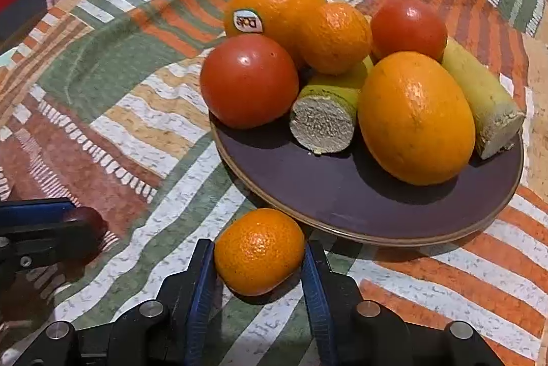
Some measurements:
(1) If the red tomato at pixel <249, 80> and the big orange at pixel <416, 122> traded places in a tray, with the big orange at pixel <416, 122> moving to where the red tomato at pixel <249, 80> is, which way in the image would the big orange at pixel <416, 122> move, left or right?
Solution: Left
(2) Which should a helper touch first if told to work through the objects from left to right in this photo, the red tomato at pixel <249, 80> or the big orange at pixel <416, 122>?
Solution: The red tomato
